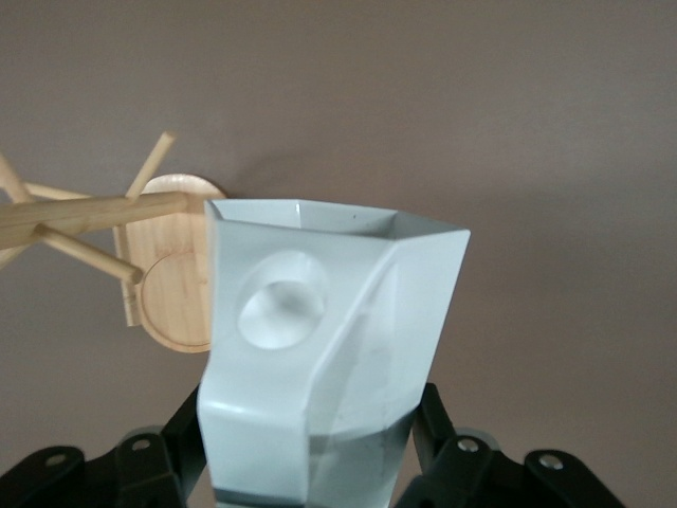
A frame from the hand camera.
Question: What distance separates the spot at (514, 109) from the camera?
Options: 0.470 m | 1.014 m | 0.218 m
Answer: 0.470 m

Question: what is distance of the rack at (169, 265) to the camera
Options: 2.642 m | 0.856 m | 0.488 m | 1.504 m
Answer: 0.488 m

Question: From the camera, how far is the spot at (24, 177)?
Options: 0.475 m | 0.938 m
Answer: 0.475 m

Question: From where this photo was taken, how far away is the cup at (317, 349)?
Options: 0.472 m | 0.216 m | 0.098 m | 1.035 m
Answer: 0.098 m

Question: Work out how far the spot at (289, 415) is from the camera's viewpoint.
Options: 0.091 m | 0.132 m | 0.063 m
Answer: 0.091 m

Question: What's the distance from my viewpoint to the spot at (103, 355)?
Options: 2.095 m | 0.258 m | 1.042 m | 0.519 m
Answer: 0.519 m

Question: Find the depth of the spot at (23, 327).
Options: 0.309 m | 0.841 m | 0.510 m
Answer: 0.510 m

